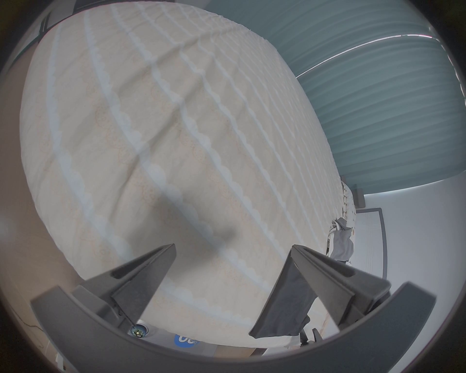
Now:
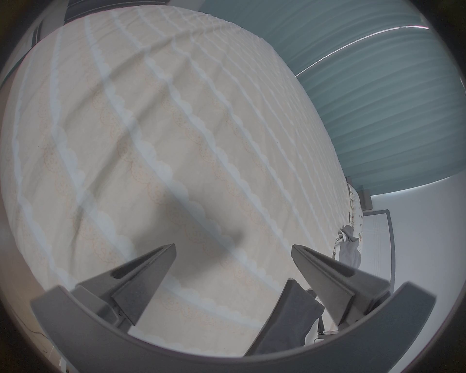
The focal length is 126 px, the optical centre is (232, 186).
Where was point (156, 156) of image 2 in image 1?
[197, 130]
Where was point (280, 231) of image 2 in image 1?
[284, 205]
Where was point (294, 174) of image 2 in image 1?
[294, 161]
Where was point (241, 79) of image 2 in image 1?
[252, 79]
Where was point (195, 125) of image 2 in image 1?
[223, 112]
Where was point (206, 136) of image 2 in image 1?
[231, 121]
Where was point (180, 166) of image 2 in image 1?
[214, 140]
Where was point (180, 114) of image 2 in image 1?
[212, 102]
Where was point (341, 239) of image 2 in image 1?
[335, 228]
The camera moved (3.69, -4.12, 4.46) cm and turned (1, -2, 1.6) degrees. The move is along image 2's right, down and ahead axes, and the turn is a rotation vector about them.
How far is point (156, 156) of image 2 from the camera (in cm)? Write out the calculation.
In image 1: (197, 130)
Lens distortion: too large to triangulate
Estimated depth ≈ 12.0 cm
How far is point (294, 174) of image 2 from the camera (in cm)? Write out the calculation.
In image 1: (294, 161)
Lens distortion: too large to triangulate
Estimated depth ≈ 28.3 cm
